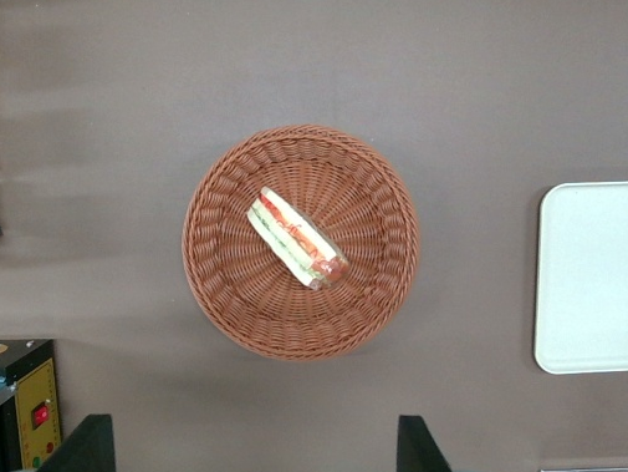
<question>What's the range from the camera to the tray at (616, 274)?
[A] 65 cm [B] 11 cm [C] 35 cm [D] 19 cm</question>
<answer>A</answer>
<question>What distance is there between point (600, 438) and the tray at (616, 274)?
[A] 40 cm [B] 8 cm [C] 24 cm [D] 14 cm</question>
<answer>C</answer>
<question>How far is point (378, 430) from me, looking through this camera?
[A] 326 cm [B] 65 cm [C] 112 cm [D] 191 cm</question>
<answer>B</answer>
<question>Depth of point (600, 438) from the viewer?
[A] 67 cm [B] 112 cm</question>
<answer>A</answer>
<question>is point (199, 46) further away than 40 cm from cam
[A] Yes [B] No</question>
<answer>A</answer>
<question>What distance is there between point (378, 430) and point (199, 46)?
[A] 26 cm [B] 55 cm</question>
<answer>B</answer>
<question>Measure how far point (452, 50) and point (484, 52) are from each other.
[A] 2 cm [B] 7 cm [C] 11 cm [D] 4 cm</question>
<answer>D</answer>
